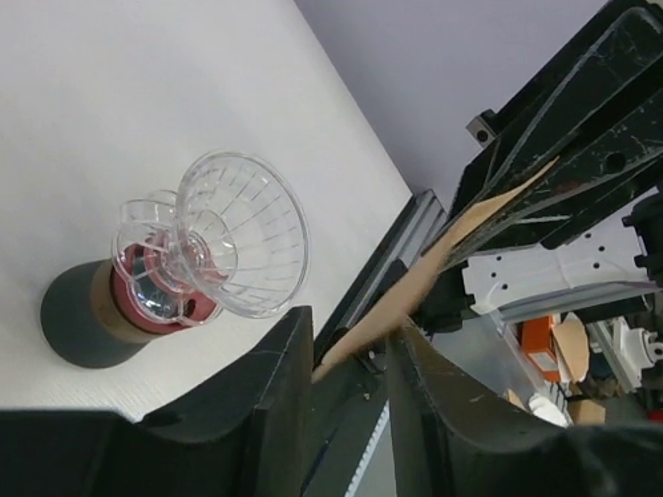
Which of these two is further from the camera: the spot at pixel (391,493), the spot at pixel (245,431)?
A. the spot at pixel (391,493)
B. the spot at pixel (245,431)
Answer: A.
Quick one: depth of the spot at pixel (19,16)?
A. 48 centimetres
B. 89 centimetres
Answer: A.
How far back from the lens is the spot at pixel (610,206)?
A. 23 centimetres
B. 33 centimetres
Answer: A.
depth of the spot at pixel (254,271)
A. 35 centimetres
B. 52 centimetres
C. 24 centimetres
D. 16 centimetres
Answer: A.
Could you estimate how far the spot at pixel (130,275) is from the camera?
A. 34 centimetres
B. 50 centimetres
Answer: A.
